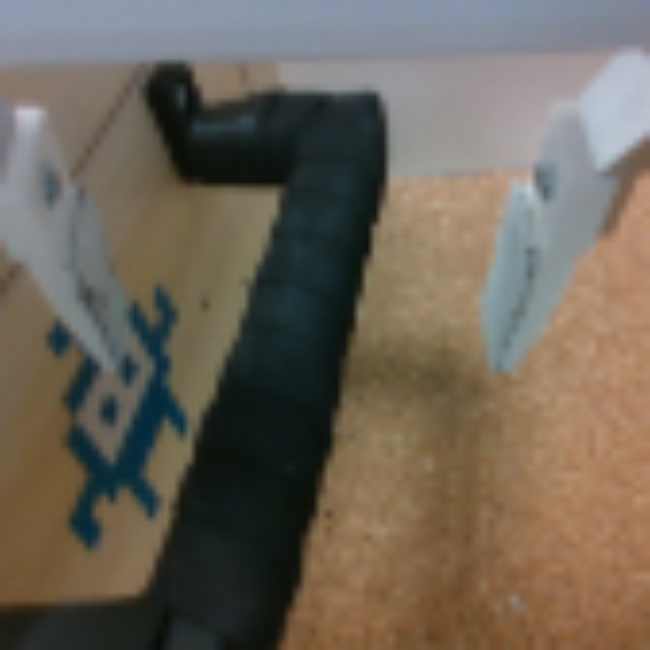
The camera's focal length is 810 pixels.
### Now determine: pixel (460, 259) or pixel (313, 444), which is farther from the camera?
pixel (460, 259)

### How far back from the lens is pixel (65, 398) in cm? Just the number.
22.8

### What distance separates pixel (622, 530) from the camera in cm? Just the number.
30.4

### Find the distance between pixel (127, 437) and the camera. (Unit: cm) Just the number.
25.5

### From the camera, how far is pixel (58, 483) in cm? Just the number.
22.3

### What is the distance between the camera and pixel (444, 197) in cm? Just the number.
46.4

